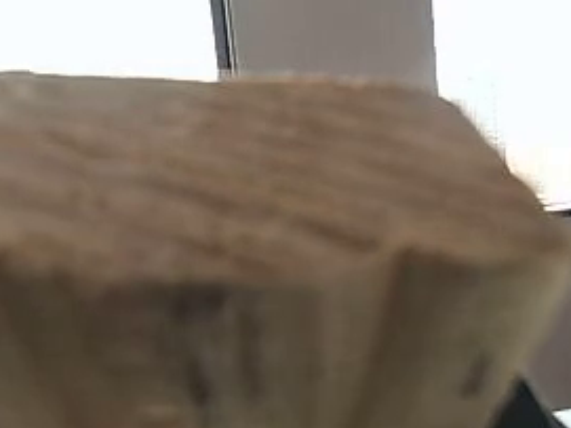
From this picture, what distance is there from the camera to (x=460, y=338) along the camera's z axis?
2.04 inches

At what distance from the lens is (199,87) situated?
0.056 m

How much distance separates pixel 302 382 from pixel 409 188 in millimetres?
18

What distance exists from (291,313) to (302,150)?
0.046 feet

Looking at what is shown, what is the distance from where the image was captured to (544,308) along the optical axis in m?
0.053

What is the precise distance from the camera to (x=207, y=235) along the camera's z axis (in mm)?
46

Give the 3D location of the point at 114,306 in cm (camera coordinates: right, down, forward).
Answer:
(-1.2, 0.7, 4.5)

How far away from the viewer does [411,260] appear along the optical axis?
4.7 cm

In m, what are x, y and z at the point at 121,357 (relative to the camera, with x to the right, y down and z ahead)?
(-0.013, 0.011, 0.048)

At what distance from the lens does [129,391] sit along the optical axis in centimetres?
5.0

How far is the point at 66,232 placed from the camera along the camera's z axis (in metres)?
0.045

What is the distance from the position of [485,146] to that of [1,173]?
0.129 ft

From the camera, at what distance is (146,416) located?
0.169 feet

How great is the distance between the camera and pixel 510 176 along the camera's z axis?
0.176 ft

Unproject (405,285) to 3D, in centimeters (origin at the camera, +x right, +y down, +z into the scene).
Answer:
(0.9, 0.5, 4.8)
